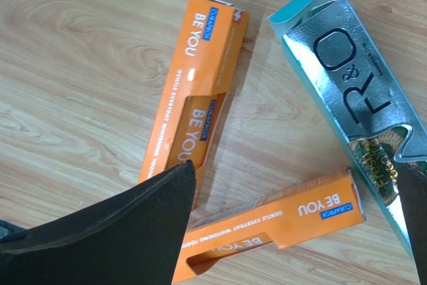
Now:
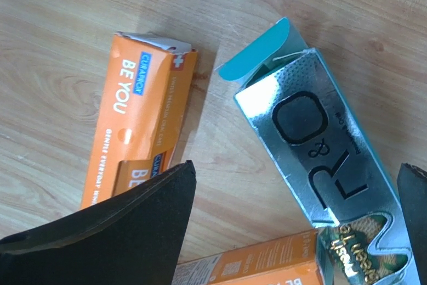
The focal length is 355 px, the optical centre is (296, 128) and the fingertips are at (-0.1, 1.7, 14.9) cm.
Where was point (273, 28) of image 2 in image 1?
out of view
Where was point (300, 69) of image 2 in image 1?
[333, 12]
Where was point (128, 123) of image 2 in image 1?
[196, 63]
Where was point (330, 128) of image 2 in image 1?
[358, 56]
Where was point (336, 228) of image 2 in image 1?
[366, 142]
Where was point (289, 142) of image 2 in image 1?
[326, 69]
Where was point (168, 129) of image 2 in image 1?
[225, 72]
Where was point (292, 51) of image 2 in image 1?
[326, 1]
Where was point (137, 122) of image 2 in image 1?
[203, 62]
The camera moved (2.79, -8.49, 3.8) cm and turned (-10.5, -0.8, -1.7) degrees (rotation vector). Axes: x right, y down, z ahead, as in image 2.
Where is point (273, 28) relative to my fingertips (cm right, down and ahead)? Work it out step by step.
Same point in image 1: out of view, so can't triangulate
Depth ≈ 17.2 cm
Right of the camera = (x − centre x) × depth / focal length = (273 − 296) × 17.2 / 355 = -1.1 cm
Down from the camera = (y − centre y) × depth / focal length = (28 − 128) × 17.2 / 355 = -4.8 cm
From the fingertips = (right, down, depth) − fingertips = (-1.1, -4.8, 17.2) − (-0.1, 1.7, 14.9) = (-1.0, -6.5, 2.3) cm
Between the fingers? no
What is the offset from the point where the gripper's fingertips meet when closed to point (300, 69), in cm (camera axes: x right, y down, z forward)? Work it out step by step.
Same point in image 1: (333, 12)
Lens distortion: small
Corrected for the turn = (333, 12) rotated by (10.5, 0.8, 1.7) degrees = (346, -64)
Parallax in y = -64 − 69 = -133 px
Pixels from centre = -64 − 128 = -192 px
Depth = (focal length × move down − pixels from centre × move ahead) / parallax = (355 × (-8.49) − (-192) × 3.8) / (-133) = (-3013.95 − (-729.6)) / (-133) = -2284.35 / (-133) = 17.2 cm
Right of the camera = (x − centre x) × depth / focal length = (300 − 296) × 17.2 / 355 = 0.2 cm
Down from the camera = (y − centre y) × depth / focal length = (69 − 128) × 17.2 / 355 = -2.9 cm
From the fingertips = (right, down, depth) − fingertips = (0.2, -2.9, 17.2) − (-0.1, 1.7, 14.9) = (0.3, -4.6, 2.3) cm
Between the fingers? no
